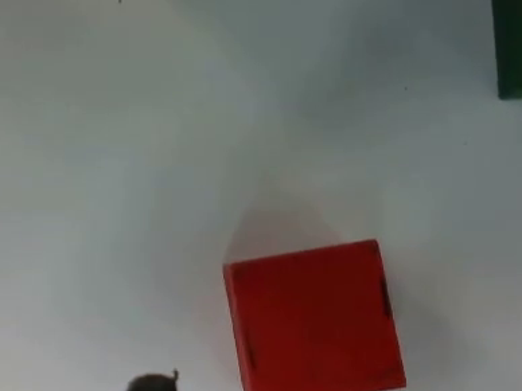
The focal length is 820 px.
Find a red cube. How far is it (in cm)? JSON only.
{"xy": [315, 335], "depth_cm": 26.2}
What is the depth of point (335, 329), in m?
0.262
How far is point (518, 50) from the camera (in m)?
0.299
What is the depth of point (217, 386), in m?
0.304
